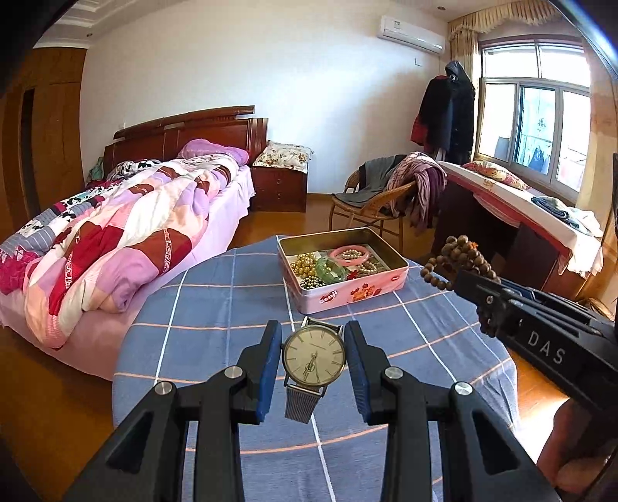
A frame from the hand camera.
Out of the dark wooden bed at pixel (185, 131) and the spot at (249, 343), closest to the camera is the spot at (249, 343).
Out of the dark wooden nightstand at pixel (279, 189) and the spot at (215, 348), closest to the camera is the spot at (215, 348).
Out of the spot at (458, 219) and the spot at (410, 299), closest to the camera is the spot at (410, 299).
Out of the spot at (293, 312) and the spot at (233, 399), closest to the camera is the spot at (233, 399).
